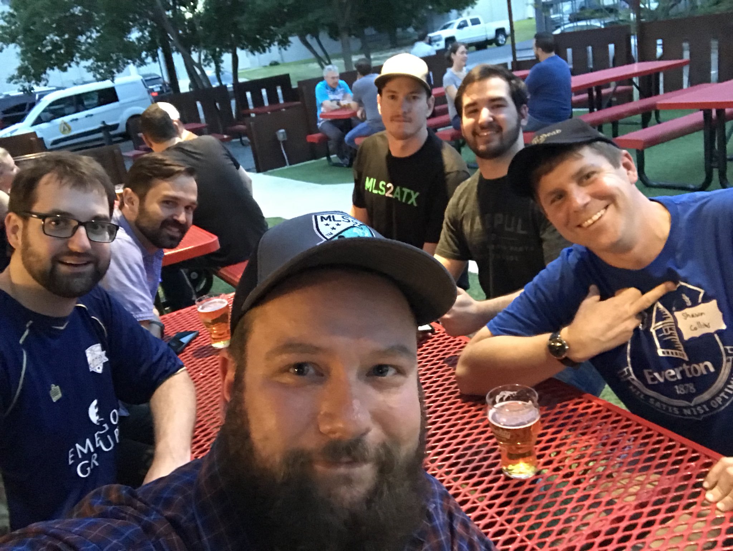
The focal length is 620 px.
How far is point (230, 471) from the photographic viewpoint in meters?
0.83

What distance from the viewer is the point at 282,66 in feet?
41.0

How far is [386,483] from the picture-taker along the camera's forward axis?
829 millimetres

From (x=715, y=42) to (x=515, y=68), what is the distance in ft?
11.1

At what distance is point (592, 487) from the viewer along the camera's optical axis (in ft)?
3.83

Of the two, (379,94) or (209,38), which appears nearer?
(379,94)

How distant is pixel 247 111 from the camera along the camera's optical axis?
11.8m

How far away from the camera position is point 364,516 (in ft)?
2.64

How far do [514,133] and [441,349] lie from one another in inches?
41.1

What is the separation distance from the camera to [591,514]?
3.59 ft

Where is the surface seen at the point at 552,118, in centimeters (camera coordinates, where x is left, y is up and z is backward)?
(-185, 156, -612)

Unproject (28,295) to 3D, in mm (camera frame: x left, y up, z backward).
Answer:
(860, -52, -1567)

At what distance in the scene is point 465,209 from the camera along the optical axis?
2420mm

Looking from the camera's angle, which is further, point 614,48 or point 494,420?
point 614,48

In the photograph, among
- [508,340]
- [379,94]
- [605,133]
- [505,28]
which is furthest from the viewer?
[505,28]

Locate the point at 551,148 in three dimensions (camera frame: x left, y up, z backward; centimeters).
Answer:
(-49, 33, -162)

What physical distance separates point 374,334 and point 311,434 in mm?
166

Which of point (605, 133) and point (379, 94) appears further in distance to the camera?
point (605, 133)

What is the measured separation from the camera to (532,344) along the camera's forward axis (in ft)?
5.01

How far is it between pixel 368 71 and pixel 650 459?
330 inches

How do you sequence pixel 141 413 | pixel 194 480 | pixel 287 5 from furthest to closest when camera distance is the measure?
pixel 287 5
pixel 141 413
pixel 194 480

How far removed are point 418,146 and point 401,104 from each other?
21cm

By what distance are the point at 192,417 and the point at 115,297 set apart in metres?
0.77
